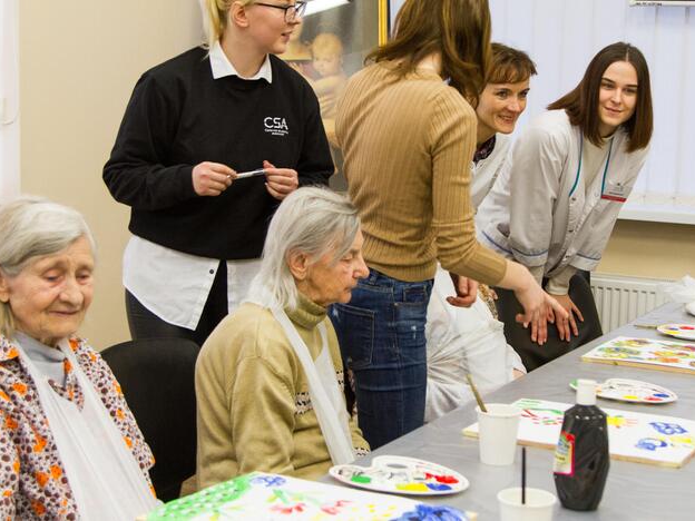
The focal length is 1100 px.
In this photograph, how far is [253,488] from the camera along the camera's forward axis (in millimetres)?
1488

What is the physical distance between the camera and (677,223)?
14.3ft

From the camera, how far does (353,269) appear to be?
208 centimetres

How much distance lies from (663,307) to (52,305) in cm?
203

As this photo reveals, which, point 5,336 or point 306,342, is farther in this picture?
point 306,342

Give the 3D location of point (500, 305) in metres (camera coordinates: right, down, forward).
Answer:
(0.44, 0.13, 3.18)

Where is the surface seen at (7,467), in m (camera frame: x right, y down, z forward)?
(-0.48, 0.29, 1.58)

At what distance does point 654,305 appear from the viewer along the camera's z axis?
4407 millimetres

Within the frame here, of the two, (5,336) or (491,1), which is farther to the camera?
(491,1)

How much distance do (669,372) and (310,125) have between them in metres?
1.07

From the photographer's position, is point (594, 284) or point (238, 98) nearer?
point (238, 98)

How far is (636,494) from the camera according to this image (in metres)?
1.58

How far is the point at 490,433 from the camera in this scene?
1689mm

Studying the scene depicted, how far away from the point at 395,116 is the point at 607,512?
0.95 m

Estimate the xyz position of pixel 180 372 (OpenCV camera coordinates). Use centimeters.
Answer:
(-32, 22, 213)

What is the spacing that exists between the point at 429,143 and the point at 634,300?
8.35ft

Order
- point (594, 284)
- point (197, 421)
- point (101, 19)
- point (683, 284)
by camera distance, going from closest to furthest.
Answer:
point (197, 421), point (683, 284), point (101, 19), point (594, 284)

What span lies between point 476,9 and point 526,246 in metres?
1.20

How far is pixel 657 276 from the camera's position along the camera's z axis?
4449 millimetres

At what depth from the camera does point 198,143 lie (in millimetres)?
2591

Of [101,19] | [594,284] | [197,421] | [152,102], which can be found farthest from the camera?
[594,284]

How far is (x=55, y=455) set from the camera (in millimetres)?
1680

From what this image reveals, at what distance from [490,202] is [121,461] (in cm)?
199
